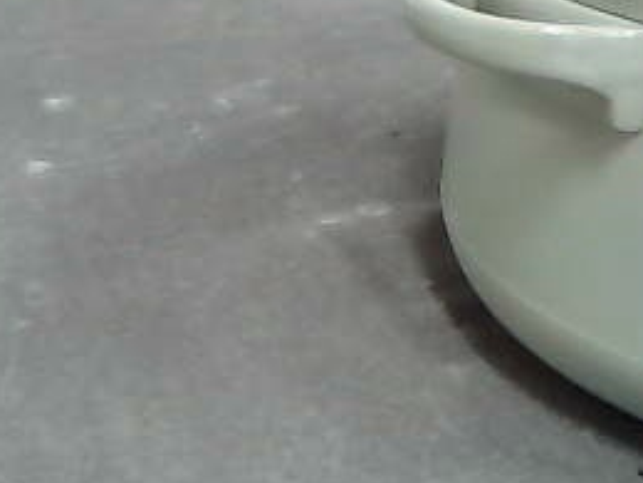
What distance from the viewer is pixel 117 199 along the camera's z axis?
456mm

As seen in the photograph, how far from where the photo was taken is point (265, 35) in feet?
2.05

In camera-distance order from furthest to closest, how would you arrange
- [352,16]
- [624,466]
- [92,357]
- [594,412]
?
[352,16]
[92,357]
[594,412]
[624,466]

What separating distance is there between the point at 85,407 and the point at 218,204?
5.43 inches

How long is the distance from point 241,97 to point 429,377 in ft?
0.79

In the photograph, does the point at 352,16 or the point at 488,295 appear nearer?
the point at 488,295

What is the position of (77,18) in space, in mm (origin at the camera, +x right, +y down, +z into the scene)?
(-140, -128, 654)

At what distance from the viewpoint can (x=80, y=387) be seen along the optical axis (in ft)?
1.12

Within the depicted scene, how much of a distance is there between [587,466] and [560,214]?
7.2 cm

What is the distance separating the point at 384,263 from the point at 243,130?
0.445ft

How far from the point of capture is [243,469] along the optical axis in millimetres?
310

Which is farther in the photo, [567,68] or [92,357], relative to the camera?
[92,357]

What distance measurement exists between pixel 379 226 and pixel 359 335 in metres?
0.08

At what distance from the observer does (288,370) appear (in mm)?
352

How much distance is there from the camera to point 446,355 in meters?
0.36

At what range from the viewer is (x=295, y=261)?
0.41 m

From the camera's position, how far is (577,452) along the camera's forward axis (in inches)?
12.50

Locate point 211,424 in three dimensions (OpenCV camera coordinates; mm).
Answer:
(-32, 54, 327)

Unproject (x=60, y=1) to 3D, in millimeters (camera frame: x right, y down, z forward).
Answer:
(-157, -144, 683)

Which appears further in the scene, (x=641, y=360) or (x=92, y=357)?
(x=92, y=357)

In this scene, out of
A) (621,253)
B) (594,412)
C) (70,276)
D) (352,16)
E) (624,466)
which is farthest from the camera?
(352,16)

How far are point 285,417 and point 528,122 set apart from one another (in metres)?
0.11

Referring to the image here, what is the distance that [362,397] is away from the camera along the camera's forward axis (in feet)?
1.11
